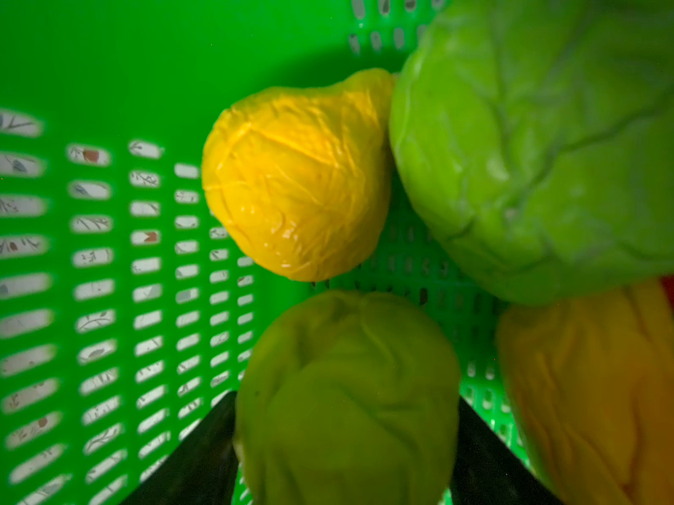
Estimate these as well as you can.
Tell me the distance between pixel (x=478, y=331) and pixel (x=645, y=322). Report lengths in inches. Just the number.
2.0
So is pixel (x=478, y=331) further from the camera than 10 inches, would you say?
No
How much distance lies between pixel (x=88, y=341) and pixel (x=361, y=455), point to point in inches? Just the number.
2.7
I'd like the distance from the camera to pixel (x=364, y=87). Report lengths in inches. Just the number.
2.9
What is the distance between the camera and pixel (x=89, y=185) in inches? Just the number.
2.6
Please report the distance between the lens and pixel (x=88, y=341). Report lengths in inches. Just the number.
2.7
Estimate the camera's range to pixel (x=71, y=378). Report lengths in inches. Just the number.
2.6
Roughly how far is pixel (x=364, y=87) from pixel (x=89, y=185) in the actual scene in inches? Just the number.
2.7
